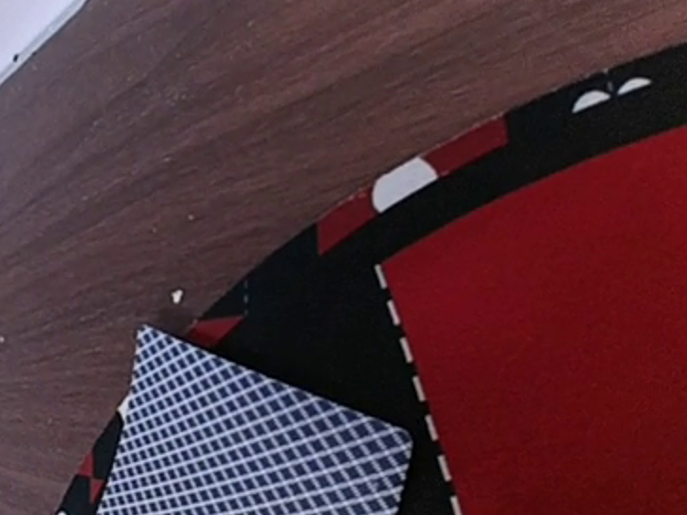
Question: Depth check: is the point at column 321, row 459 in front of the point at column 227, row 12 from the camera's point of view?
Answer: yes

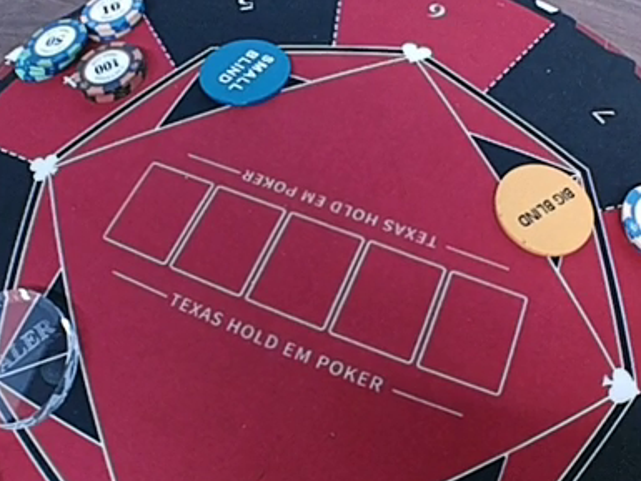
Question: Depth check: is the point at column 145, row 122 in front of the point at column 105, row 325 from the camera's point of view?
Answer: no

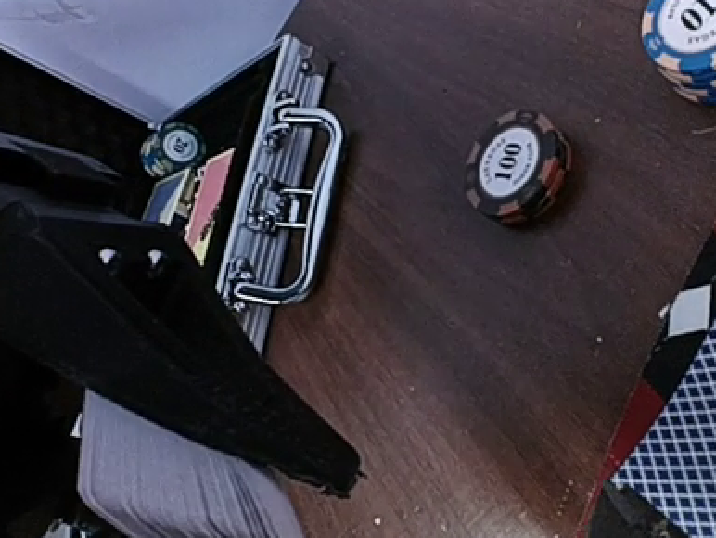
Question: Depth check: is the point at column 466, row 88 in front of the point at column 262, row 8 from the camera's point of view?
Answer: yes

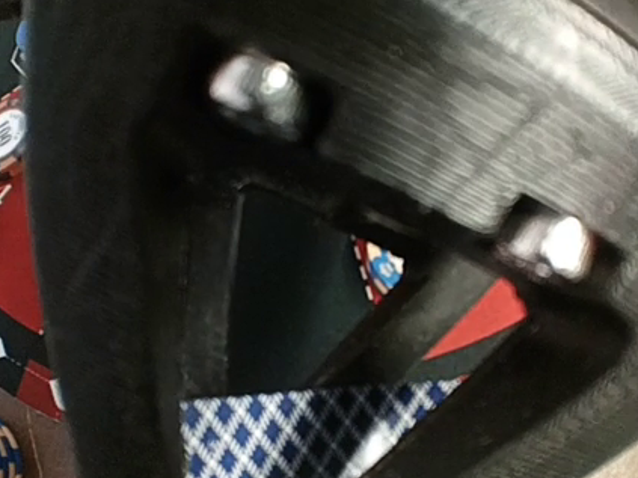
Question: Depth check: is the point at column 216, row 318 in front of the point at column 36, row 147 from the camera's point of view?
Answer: no

